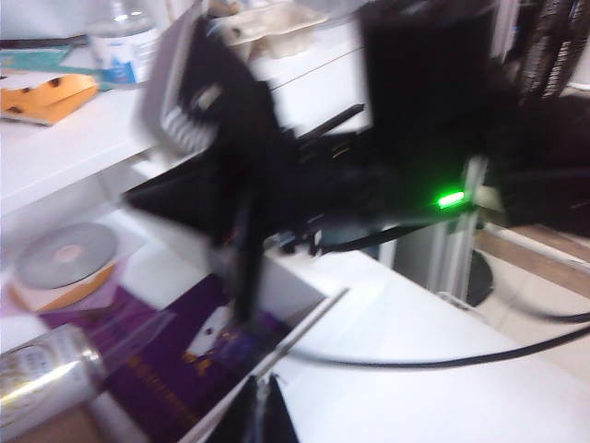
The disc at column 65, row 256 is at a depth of 51 cm.
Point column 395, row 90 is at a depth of 18 cm.
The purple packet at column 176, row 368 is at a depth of 38 cm.
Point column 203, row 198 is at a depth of 23 cm.
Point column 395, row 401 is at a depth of 55 cm.
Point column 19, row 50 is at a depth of 60 cm.
